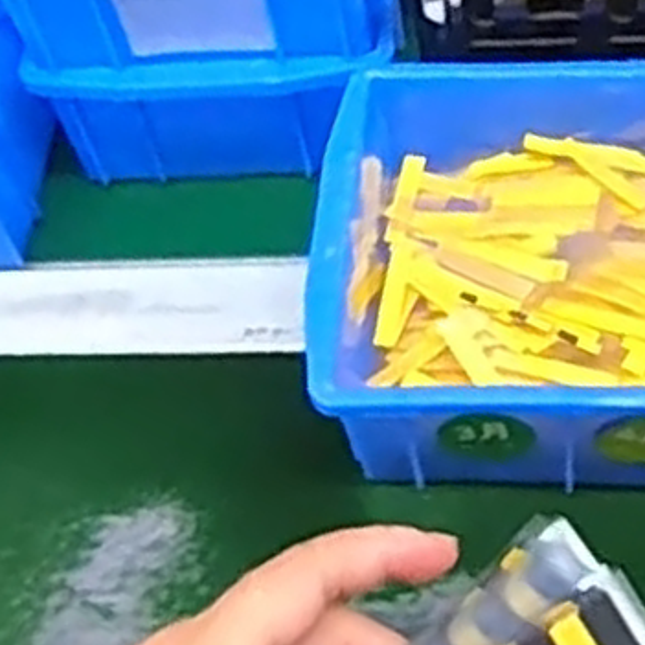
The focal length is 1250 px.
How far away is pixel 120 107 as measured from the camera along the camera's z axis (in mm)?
464

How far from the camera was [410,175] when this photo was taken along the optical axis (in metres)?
0.45

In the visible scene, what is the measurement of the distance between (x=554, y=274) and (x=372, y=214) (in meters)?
0.07

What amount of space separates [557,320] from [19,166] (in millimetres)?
226

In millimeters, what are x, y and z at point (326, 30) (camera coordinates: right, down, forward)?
(2, -97, 426)

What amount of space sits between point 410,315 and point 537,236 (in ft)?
0.16

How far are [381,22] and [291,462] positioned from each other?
15.0 cm

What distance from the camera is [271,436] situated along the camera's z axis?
1.394 feet

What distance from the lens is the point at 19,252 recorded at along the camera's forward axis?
480 mm

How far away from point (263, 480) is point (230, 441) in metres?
0.02

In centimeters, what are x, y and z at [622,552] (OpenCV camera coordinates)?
(9.1, 7.0, 37.3)

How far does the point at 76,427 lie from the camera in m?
0.43

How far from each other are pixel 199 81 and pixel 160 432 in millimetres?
125

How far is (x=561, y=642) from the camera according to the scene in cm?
27.1

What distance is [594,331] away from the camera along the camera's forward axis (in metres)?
0.39

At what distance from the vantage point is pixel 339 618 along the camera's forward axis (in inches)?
12.14

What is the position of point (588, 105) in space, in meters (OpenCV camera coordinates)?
(0.089, -0.072, 0.418)

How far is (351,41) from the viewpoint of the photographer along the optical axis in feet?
1.41
